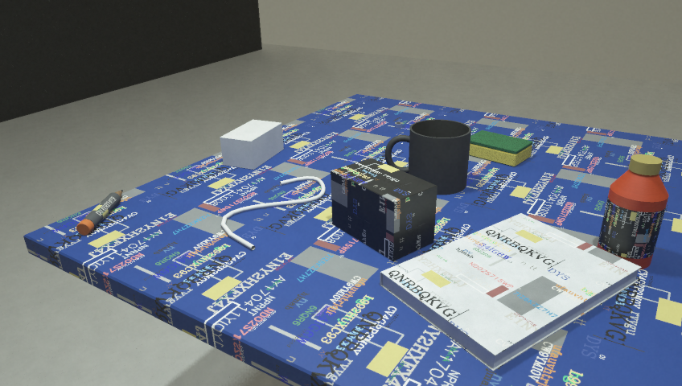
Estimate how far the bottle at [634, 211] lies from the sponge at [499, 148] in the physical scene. Around 33.2 cm.
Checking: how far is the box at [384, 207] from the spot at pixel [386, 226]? Looks like 2.3 cm.
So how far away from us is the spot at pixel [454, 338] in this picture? The spot at pixel [454, 338] sits about 49.6 cm away.
